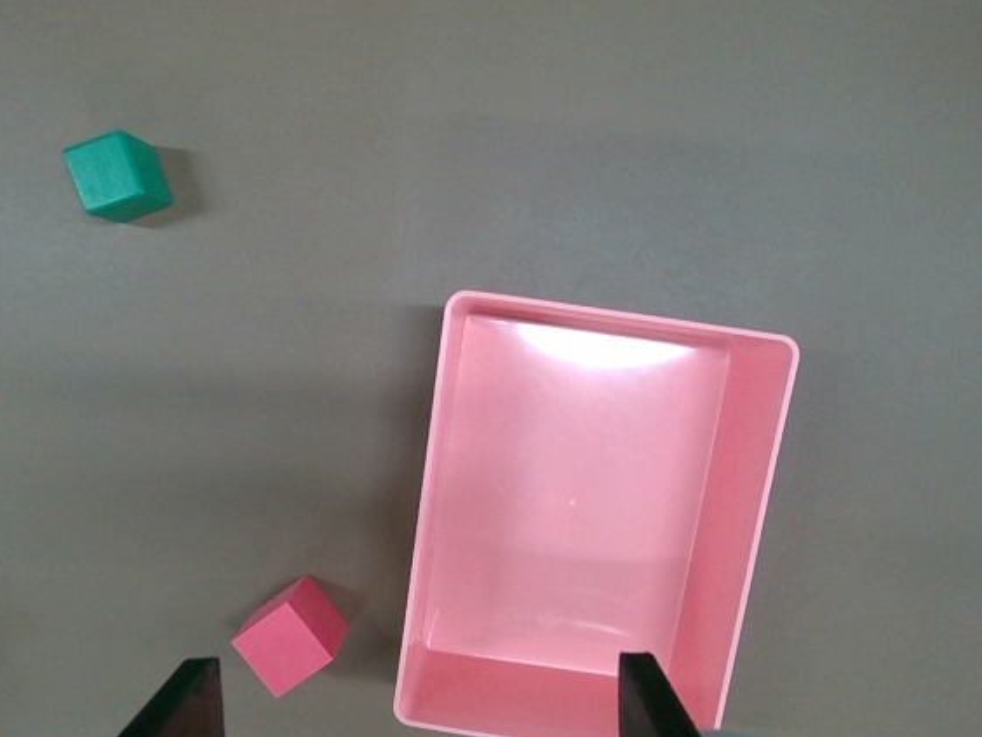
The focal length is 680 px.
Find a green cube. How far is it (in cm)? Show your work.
Pixel: (115, 166)
Endpoints: (79, 191), (158, 162)
Size in pixels = sqrt((158 - 79)**2 + (191 - 162)**2) = 84 px
Actual size ~ 6.2 cm
Depth = focal length * actual size / size in pixels = 680 * 6.2 / 84 = 50.2 cm
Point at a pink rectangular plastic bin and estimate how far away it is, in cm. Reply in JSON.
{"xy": [603, 452], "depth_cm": 56.0}
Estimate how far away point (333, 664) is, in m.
0.600
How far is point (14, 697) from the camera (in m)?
0.618
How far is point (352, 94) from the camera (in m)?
0.528
